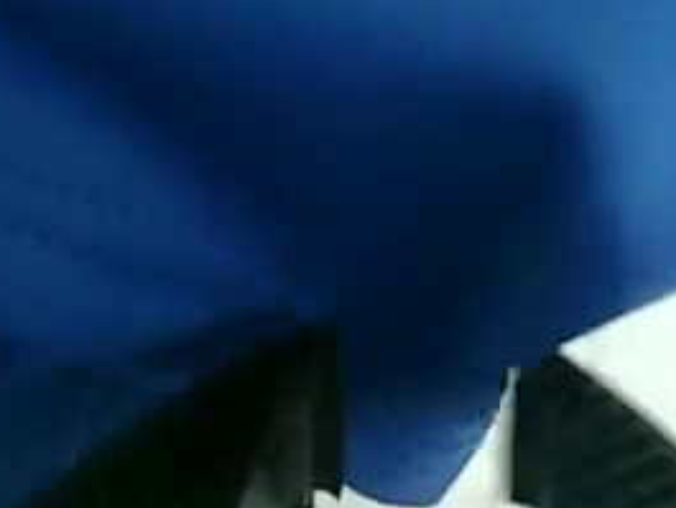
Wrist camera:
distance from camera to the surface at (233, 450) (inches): 4.4
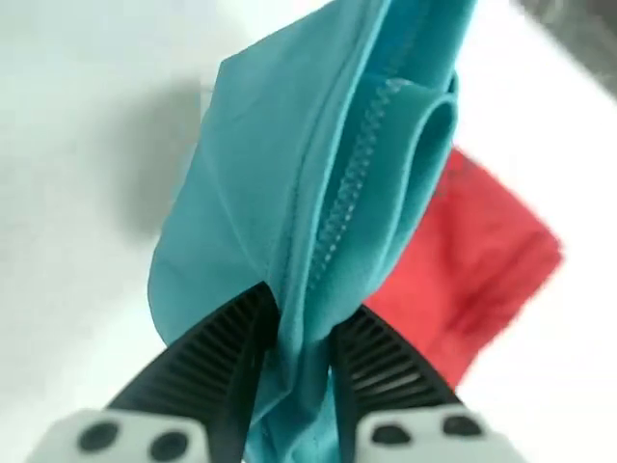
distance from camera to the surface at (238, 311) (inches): 4.4
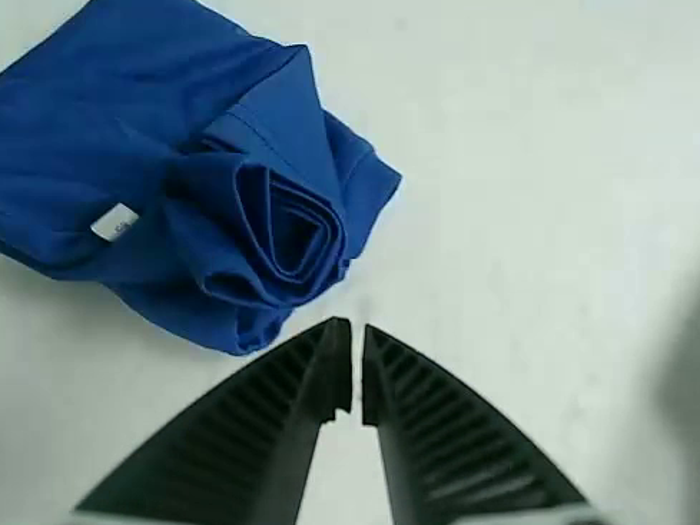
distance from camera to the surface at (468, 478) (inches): 3.5
